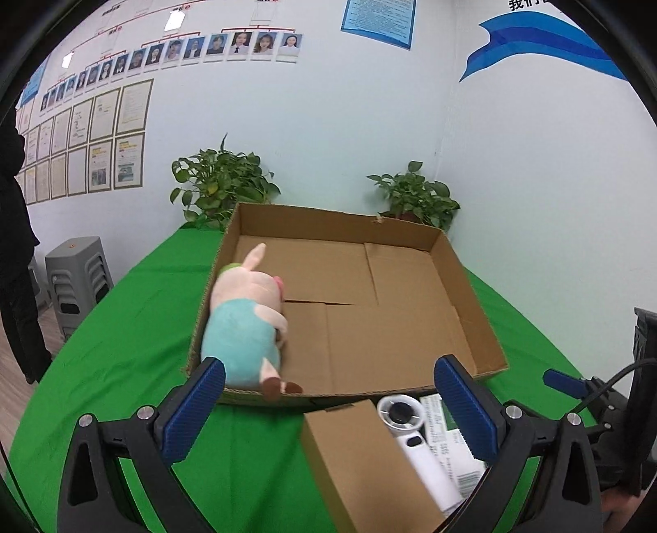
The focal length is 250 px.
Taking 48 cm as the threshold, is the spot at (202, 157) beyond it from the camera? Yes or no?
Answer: yes
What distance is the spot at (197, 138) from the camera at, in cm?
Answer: 110.0
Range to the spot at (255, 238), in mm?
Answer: 507
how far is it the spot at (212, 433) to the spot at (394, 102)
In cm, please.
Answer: 154.6
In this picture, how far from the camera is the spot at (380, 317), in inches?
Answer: 17.0
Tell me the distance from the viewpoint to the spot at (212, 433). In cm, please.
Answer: 24.6
